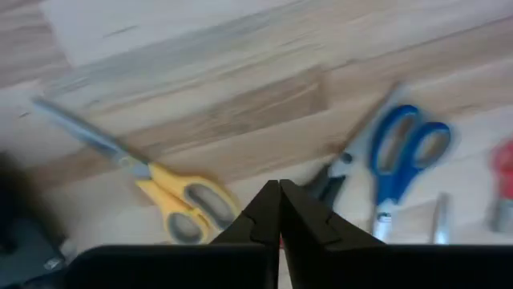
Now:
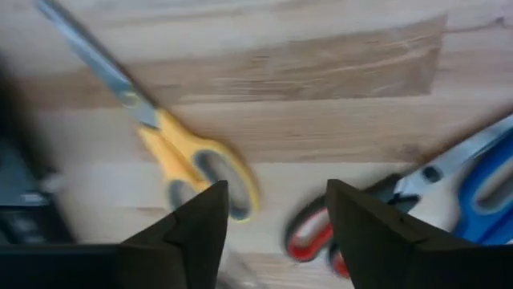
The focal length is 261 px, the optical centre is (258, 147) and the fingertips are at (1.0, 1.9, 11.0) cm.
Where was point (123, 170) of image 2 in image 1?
[126, 219]
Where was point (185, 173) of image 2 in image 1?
[178, 206]
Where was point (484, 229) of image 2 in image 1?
[392, 185]
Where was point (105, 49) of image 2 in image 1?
[101, 130]
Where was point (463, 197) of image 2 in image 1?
[373, 167]
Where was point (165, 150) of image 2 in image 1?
[159, 193]
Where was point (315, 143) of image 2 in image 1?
[268, 157]
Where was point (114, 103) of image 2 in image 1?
[112, 168]
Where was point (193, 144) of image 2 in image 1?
[181, 182]
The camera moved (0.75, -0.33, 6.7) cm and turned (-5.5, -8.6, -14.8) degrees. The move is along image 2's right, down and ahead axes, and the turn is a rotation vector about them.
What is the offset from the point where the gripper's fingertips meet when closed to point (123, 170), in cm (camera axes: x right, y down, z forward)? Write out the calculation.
Same point in image 1: (126, 219)
Lens distortion: small
Corrected for the turn = (126, 219) rotated by (5.5, 8.6, 14.8) degrees = (164, 161)
Disparity in x = 164 − 123 = 41 px
Pixels from centre = 164 − 258 = -94 px
Depth = (focal length × move right − pixels from centre × move ahead) / disparity = (261 × 0.75 − (-94) × 6.7) / 41 = (195.75 − (-629.8)) / 41 = 825.55 / 41 = 20.1 cm
Right of the camera = (x − centre x) × depth / focal length = (123 − 258) × 20.1 / 261 = -10.4 cm
Down from the camera = (y − centre y) × depth / focal length = (170 − 147) × 20.1 / 261 = 1.8 cm
Offset = (right, down, depth) − fingertips = (-10.4, 1.8, 20.1) − (1.0, 1.9, 11.0) = (-11.4, -0.1, 9.1) cm
Between the fingers? no
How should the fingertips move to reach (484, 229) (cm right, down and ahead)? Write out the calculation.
Same point in image 1: (392, 185)
Lens distortion: small
Corrected for the turn = (392, 185) rotated by (5.5, 8.6, 14.8) degrees = (430, 203)
Disparity in x = 430 − 484 = -54 px
Pixels from centre = 430 − 258 = 172 px
Depth = (focal length × move right − pixels from centre × move ahead) / disparity = (261 × 0.75 − 172 × 6.7) / (-54) = (195.75 − 1152.4) / (-54) = -956.65 / (-54) = 17.7 cm
Right of the camera ≈ 15.6 cm
Down from the camera ≈ 5.7 cm
Offset = (right, down, depth) − fingertips = (15.6, 5.7, 17.7) − (1.0, 1.9, 11.0) = (14.6, 3.8, 6.7) cm
Between the fingers? no
